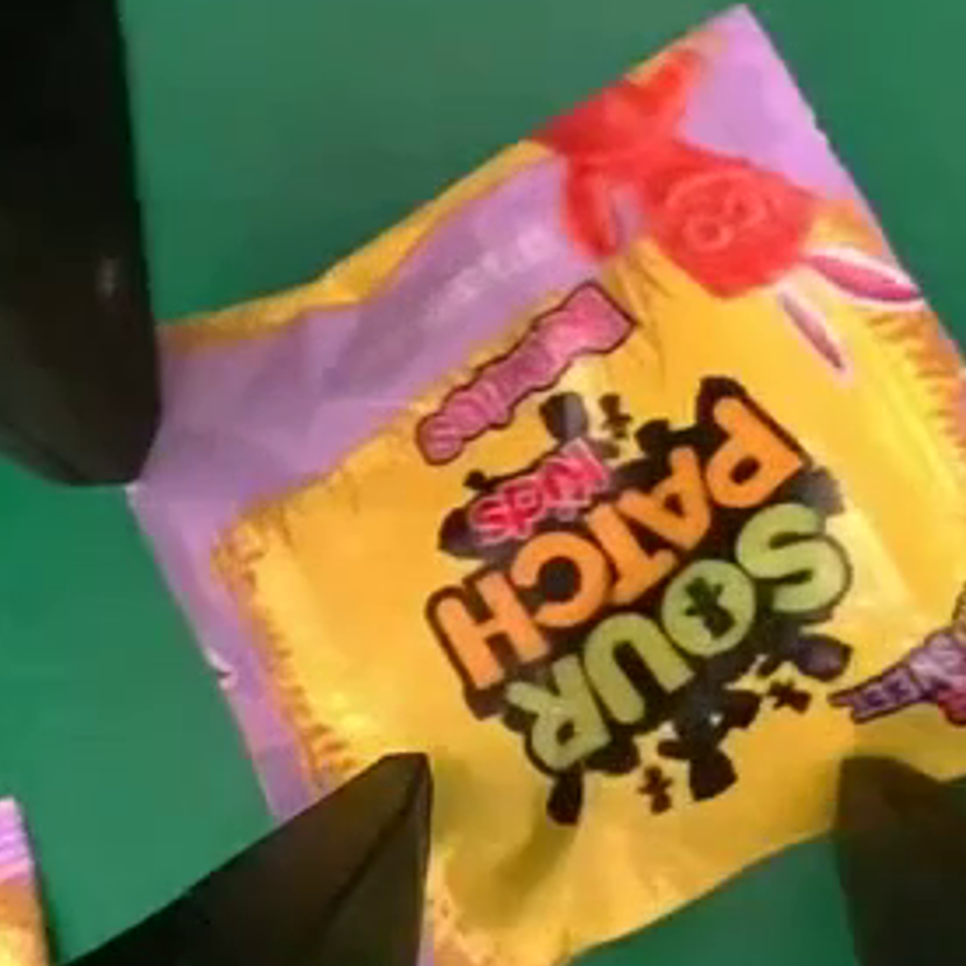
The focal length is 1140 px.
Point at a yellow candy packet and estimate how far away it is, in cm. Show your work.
Location: (596, 512)
Endpoints: (250, 742), (953, 350)
Apparent span = √((953 − 250)² + (742 − 350)²) = 805 px
Actual span ≈ 8.0 cm
Distance = focal length × actual span ÷ apparent span = 1140 × 8.0 ÷ 805 = 11.3 cm
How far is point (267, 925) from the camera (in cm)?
7.0
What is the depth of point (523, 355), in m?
0.113
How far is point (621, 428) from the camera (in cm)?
10.8
